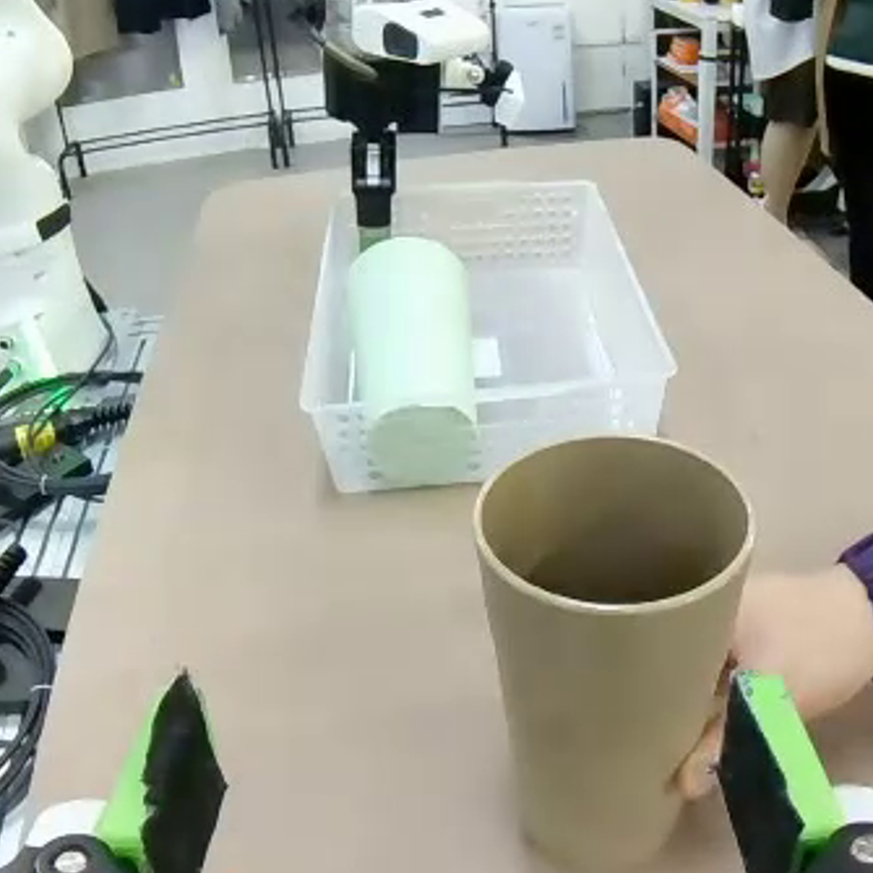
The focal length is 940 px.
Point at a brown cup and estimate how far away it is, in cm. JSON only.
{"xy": [613, 616], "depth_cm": 25.0}
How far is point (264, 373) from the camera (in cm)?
70.3
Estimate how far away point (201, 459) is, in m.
0.610
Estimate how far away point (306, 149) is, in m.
4.108
